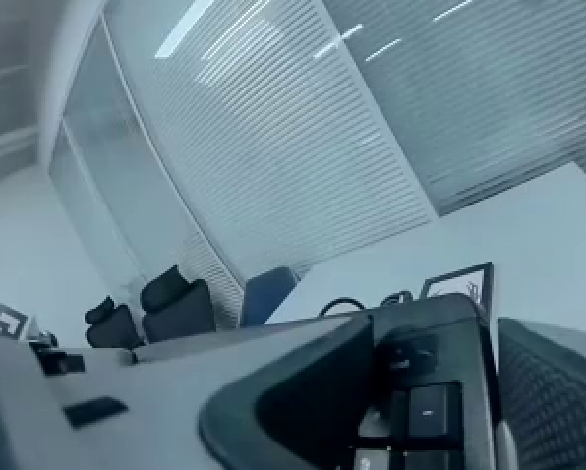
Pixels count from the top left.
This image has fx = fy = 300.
How far is the spot at pixel (191, 148) away from the spot at pixel (459, 113)?
A. 55.7 cm
B. 111.8 cm
B. 111.8 cm
Is the camera closer to the spot at pixel (577, 209) than to the spot at pixel (313, 122)?
A. No
B. Yes
B. Yes
Estimate how far from the lens the spot at pixel (337, 28) is.
A. 243.1 cm
B. 71.8 cm
C. 132.2 cm
B. 71.8 cm
Measure the spot at pixel (337, 28) to the spot at pixel (313, 122), straight line.
A. 30.4 cm
B. 20.3 cm
A. 30.4 cm
